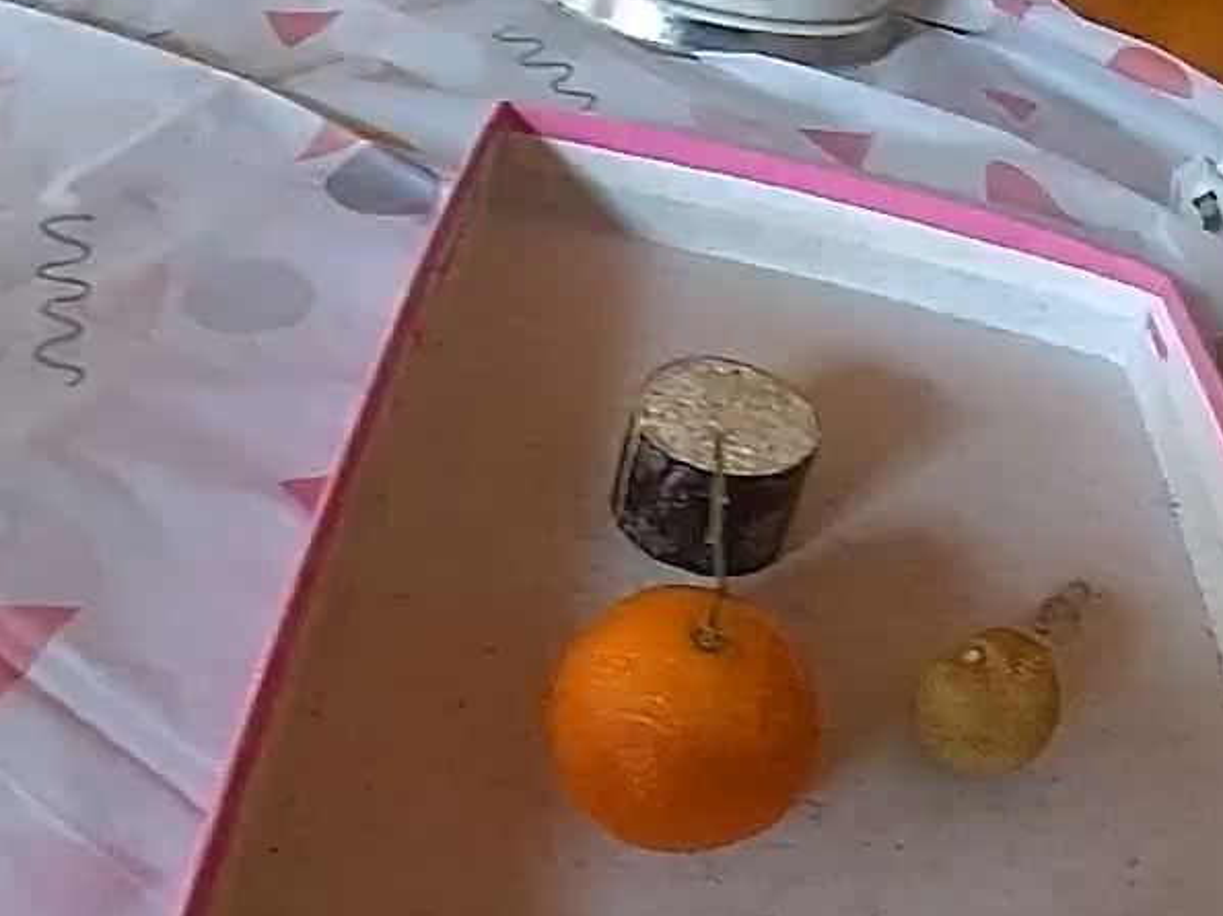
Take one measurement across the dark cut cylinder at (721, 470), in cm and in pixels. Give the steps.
True size ≈ 3.4 cm
Endpoints: (622, 438), (802, 496)
Size in pixels = √((802 − 622)² + (496 − 438)²) = 189 px
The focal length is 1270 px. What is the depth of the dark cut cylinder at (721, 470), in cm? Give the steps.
Depth = focal length × true size / size in pixels = 1270 × 3.4 / 189 = 22.8 cm
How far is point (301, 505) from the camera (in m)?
0.237
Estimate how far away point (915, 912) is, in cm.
19.3
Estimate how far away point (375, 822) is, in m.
0.189
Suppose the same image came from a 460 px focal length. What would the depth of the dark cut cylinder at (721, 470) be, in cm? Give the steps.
Depth = focal length × true size / size in pixels = 460 × 3.4 / 189 = 8.3 cm
